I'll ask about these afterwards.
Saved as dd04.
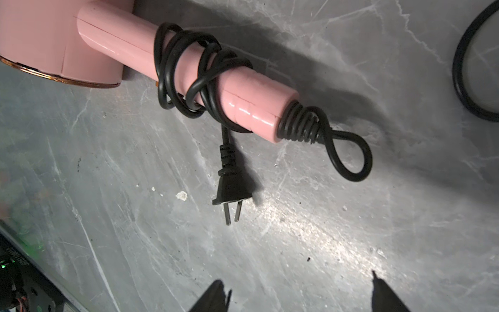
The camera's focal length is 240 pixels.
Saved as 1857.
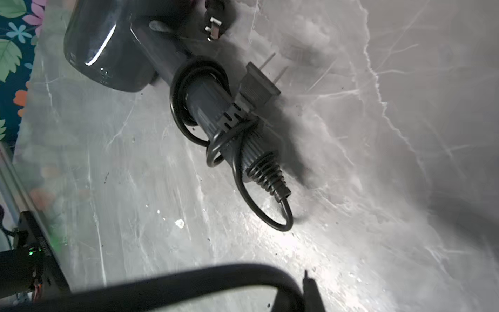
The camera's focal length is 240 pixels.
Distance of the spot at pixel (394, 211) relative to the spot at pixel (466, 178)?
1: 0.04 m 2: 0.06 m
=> 1
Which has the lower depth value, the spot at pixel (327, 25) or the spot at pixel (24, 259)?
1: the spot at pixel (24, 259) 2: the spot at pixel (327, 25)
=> 2
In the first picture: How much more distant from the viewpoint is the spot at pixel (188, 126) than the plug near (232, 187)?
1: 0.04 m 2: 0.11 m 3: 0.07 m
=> 1
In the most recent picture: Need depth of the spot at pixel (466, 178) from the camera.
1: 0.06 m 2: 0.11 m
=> 2
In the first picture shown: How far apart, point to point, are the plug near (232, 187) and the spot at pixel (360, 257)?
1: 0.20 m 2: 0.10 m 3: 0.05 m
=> 2
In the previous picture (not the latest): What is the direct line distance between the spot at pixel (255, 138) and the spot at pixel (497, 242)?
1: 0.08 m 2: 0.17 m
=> 2
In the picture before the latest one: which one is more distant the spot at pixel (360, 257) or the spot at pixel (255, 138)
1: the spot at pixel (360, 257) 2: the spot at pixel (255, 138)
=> 2
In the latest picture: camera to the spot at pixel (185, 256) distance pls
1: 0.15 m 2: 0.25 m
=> 2
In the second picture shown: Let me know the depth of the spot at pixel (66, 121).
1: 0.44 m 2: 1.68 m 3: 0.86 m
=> 1
